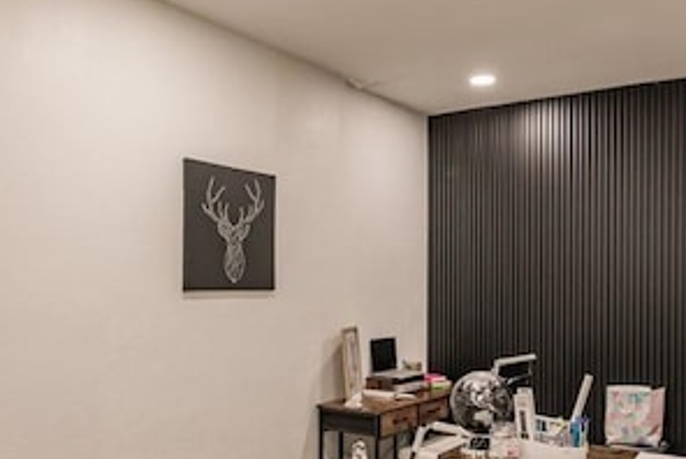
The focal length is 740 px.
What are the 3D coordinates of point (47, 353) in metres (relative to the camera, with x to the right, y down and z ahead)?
(-1.08, 0.46, 2.71)

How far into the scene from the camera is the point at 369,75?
435 cm

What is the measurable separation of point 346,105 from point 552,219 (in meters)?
1.51

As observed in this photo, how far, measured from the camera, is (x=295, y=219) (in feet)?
13.2

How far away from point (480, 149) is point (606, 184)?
0.89 metres

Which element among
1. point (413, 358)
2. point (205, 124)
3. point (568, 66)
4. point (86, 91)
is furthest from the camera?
point (413, 358)

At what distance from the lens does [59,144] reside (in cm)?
281

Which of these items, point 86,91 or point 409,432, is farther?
point 409,432

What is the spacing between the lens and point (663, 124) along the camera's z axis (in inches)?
174

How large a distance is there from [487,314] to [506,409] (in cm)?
173

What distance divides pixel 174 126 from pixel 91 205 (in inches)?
23.5

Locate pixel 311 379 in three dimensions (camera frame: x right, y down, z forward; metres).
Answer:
(-0.17, 0.83, 4.08)

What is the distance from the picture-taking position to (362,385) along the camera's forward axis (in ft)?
14.2

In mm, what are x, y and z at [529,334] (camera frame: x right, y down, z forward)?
(1213, 691, 4797)

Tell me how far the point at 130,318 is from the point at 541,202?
9.34ft

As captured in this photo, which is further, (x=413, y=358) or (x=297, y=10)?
(x=413, y=358)

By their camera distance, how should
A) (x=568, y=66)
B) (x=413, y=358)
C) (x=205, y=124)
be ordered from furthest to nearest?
(x=413, y=358) > (x=568, y=66) > (x=205, y=124)

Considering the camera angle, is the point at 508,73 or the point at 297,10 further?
the point at 508,73

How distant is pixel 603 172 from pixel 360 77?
1603 millimetres

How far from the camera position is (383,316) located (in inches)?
186

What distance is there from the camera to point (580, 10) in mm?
3329

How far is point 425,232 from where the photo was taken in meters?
5.27

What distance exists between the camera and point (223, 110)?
360 centimetres
